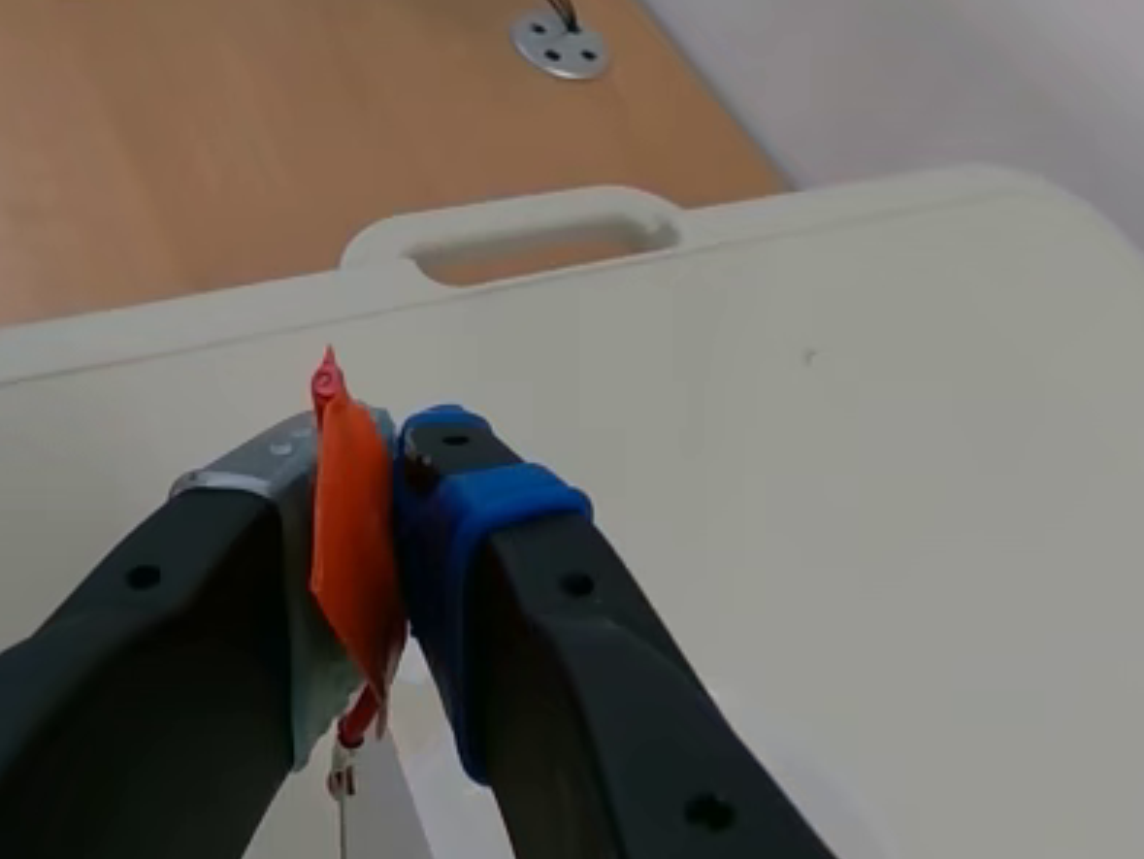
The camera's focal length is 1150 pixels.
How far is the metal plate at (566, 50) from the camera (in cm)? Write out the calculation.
Physical size ≈ 7.3 cm
Edge pixels: (517, 26), (606, 68)
Size in pixels = sqrt((606 - 517)^2 + (68 - 26)^2) = 98 px
Distance = focal length * physical size / size in pixels = 1150 * 7.3 / 98 = 85.7 cm
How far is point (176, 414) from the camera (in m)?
0.308
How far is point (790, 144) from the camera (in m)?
0.816
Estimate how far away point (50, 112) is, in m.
0.669
